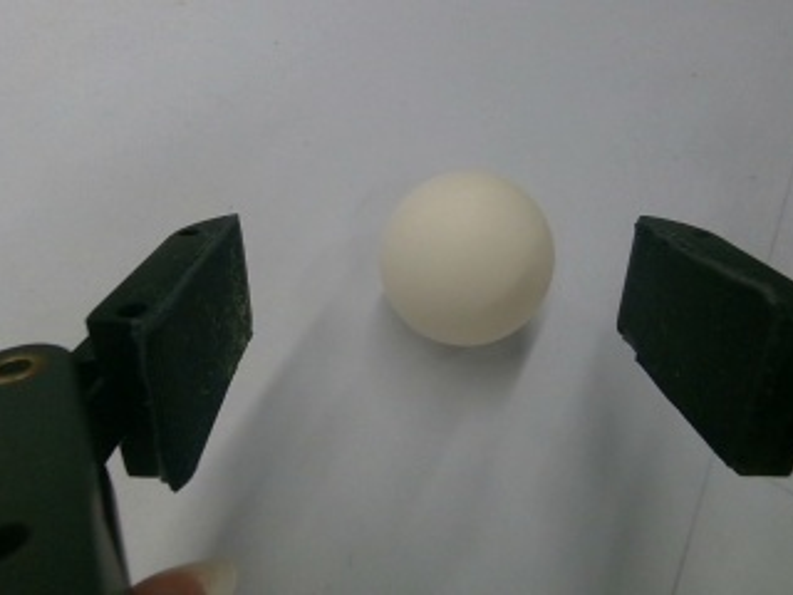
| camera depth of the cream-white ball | 10.6 centimetres |
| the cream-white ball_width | 3.8 centimetres |
